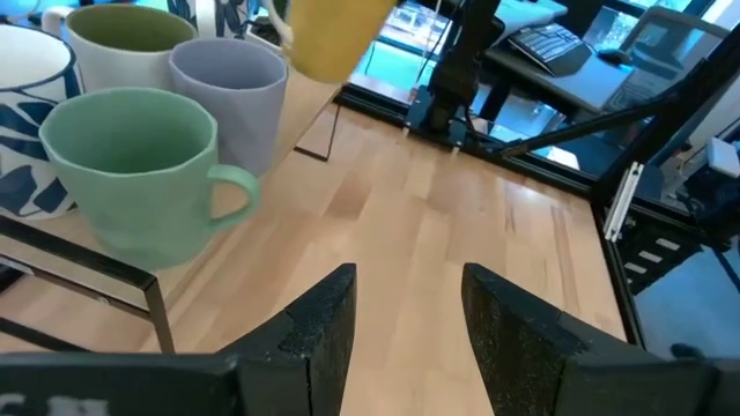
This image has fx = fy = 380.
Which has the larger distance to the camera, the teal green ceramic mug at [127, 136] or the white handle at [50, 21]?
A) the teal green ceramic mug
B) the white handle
B
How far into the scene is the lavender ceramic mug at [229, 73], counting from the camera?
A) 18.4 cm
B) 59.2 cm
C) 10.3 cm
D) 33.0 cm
D
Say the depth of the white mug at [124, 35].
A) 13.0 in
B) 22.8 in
A
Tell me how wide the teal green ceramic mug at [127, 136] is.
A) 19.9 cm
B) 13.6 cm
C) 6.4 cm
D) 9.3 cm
D
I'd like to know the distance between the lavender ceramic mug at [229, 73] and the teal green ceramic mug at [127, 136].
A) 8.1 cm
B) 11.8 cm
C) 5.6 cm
B
